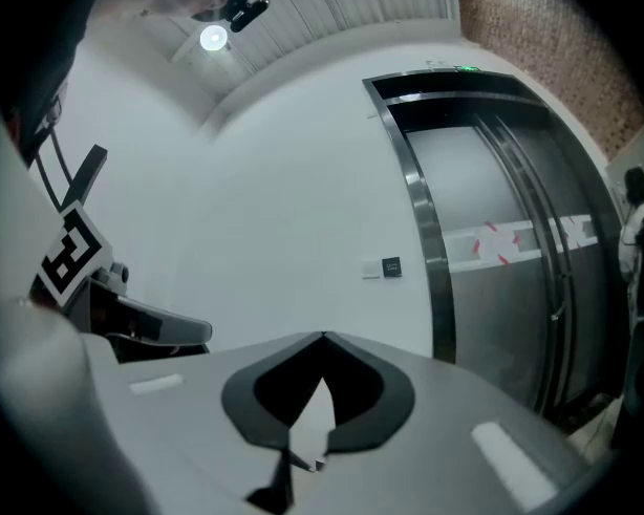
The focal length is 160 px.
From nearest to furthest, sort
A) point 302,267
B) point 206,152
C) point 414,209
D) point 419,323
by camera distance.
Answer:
point 419,323 → point 414,209 → point 302,267 → point 206,152

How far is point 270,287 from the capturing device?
0.963 meters

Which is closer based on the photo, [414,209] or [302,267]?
[414,209]

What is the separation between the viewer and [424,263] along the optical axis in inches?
25.96

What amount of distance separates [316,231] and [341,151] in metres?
0.612

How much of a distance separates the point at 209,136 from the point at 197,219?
6.746ft

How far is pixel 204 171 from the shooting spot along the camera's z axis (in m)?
1.817

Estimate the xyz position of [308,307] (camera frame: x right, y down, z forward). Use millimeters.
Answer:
(-72, 273, 837)

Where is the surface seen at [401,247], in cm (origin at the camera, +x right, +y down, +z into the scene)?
(38.5, -5.0, 71.8)

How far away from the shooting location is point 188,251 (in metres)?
1.511

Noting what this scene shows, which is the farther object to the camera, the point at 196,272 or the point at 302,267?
the point at 196,272

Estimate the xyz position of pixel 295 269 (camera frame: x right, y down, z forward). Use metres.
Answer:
(-0.156, 0.068, 0.919)

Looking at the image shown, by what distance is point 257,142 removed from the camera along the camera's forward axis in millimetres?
1406

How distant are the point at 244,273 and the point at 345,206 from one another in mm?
821

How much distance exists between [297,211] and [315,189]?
0.186 meters

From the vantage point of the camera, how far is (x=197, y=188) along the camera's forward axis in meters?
1.758

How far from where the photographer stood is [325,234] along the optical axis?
890 millimetres

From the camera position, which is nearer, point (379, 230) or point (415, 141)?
point (379, 230)

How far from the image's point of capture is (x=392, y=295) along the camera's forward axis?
68.8cm

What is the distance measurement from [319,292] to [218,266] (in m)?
0.937

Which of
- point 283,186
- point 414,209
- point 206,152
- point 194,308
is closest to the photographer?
point 414,209

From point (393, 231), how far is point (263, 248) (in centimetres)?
81.6

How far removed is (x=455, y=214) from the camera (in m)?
0.784
